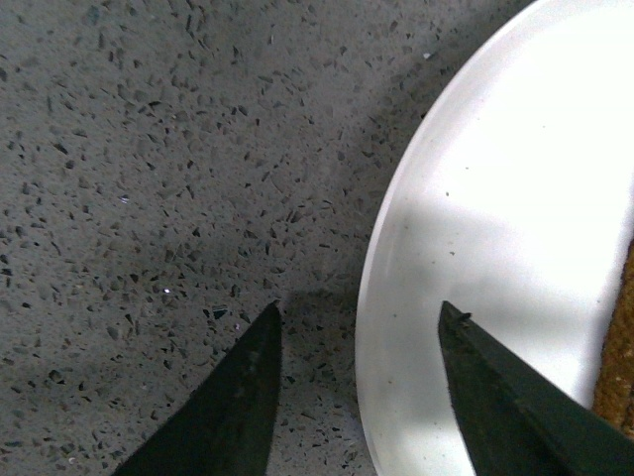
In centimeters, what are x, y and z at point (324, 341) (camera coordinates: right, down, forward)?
(0.2, 2.5, 10.2)

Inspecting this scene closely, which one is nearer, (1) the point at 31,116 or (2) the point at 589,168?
(1) the point at 31,116

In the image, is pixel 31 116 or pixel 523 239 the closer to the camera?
pixel 31 116

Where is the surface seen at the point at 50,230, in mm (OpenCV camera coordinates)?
(-61, -3, 90)

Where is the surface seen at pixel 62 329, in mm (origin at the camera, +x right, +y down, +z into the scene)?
(-59, 20, 92)

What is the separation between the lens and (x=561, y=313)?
11.3 centimetres

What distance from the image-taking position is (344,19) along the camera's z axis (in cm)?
9.7

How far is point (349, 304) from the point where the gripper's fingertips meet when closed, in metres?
0.003

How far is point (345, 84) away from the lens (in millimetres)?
99

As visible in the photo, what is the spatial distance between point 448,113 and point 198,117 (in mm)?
59

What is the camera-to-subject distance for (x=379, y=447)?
0.102 metres

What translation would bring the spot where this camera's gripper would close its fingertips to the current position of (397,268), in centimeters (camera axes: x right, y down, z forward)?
(1.1, -1.2, 0.2)

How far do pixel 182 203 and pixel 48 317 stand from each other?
0.041 m

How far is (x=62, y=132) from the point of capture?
0.088 m

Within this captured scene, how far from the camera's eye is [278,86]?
9.6cm

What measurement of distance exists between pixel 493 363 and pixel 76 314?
3.61 inches

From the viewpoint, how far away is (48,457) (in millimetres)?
93

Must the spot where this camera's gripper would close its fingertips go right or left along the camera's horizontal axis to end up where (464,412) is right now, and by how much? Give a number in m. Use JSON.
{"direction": "right", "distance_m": 0.022}

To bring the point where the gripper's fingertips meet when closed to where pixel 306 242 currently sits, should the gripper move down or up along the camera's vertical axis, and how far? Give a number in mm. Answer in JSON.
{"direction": "up", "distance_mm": 19}

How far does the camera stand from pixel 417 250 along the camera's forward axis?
0.104 metres

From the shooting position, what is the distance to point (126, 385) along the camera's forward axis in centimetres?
9.5

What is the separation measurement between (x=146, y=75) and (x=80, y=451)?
0.090 meters

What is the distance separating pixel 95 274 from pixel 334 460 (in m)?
0.077
